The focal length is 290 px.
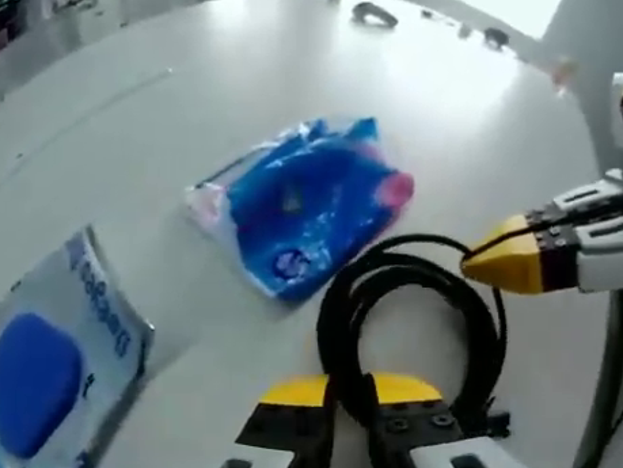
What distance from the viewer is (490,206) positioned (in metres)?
0.216

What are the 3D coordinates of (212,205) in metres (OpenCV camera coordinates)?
(-0.057, -0.017, 0.158)

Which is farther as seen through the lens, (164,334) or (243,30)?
(243,30)

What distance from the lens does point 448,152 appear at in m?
0.254

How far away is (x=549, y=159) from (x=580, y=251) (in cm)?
32.4

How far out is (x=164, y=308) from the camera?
141mm

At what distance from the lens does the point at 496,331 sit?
138mm

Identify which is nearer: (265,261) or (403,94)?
(265,261)

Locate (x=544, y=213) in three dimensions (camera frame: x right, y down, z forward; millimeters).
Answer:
(136, -15, 128)

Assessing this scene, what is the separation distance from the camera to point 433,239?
0.184 m

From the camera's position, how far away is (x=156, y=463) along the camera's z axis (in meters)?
0.092

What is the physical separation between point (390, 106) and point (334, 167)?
158 millimetres

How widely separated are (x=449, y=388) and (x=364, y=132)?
0.578 ft

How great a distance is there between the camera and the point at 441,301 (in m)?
0.159

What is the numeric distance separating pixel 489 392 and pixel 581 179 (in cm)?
40.9

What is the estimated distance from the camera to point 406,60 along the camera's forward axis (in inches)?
16.25

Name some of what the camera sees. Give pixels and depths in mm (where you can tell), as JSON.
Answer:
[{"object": "white table", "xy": [124, 122], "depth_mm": 239}, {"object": "coiled black cable", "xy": [414, 311]}]

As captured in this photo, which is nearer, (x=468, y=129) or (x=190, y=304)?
(x=190, y=304)
